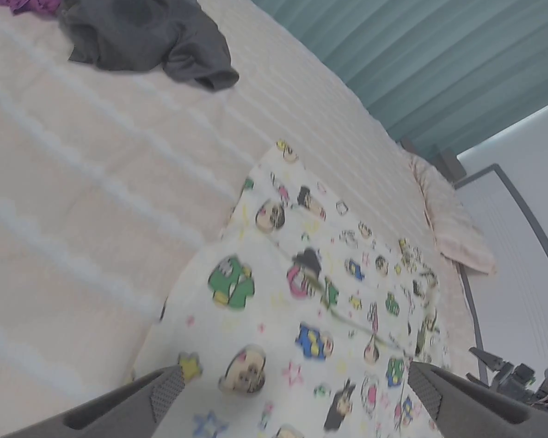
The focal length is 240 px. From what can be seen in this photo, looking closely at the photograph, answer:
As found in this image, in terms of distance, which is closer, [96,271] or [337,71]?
[96,271]

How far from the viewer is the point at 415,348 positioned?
354 millimetres

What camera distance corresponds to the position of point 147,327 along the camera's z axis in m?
0.16

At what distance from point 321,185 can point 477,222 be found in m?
1.15

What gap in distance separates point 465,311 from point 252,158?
1014 millimetres

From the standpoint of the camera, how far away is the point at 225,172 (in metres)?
0.29

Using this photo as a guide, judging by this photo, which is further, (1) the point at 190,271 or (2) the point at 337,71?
(2) the point at 337,71

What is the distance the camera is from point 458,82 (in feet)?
3.73

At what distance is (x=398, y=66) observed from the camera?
1.19 metres

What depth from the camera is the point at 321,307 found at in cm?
26.2

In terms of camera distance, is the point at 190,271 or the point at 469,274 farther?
the point at 469,274

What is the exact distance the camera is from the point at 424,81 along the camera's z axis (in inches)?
47.31

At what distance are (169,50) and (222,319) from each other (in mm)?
363

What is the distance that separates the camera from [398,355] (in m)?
0.32

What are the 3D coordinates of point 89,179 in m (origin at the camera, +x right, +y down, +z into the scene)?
(-0.163, -0.039, 0.185)

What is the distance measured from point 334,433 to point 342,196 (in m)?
0.39

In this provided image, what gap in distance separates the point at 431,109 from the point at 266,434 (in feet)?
5.90

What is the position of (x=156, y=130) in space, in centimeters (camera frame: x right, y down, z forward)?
(-13.4, -10.2, 25.7)

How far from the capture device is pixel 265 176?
32.5 centimetres

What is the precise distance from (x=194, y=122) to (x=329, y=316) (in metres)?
0.30

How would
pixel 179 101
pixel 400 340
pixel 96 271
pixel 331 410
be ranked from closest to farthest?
pixel 96 271
pixel 331 410
pixel 179 101
pixel 400 340

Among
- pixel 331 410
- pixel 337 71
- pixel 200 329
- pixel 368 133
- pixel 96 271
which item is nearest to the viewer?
pixel 96 271

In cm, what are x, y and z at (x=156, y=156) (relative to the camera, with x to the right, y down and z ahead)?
(-12.4, -6.8, 24.2)
